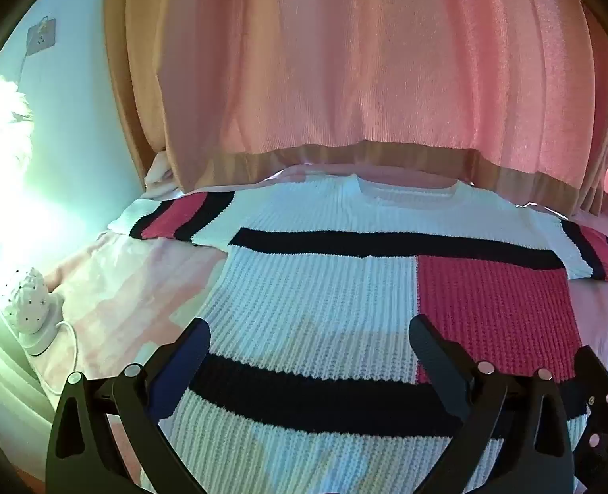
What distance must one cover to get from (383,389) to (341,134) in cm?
40.8

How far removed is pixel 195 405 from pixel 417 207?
1.273 ft

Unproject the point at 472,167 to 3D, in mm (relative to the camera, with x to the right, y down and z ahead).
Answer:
(336, -160, 389)

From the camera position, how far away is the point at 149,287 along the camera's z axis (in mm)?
291

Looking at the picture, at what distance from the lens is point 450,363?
6.6 cm

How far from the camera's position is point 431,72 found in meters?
0.296

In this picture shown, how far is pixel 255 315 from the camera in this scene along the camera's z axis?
0.236 meters

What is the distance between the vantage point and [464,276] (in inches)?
9.29

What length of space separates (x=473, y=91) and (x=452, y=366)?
0.465 meters

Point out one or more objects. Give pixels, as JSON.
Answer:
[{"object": "lamp", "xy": [7, 119]}]

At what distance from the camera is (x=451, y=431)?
0.392ft

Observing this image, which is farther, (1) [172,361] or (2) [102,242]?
(2) [102,242]

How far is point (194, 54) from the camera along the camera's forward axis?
29.6cm

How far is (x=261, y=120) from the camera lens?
0.408m

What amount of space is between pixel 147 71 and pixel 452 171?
66.1 centimetres

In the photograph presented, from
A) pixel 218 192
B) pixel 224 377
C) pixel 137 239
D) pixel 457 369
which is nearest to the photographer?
pixel 457 369

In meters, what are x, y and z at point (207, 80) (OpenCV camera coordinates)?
(-0.178, -0.303, 0.349)

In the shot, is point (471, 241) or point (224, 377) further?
point (471, 241)
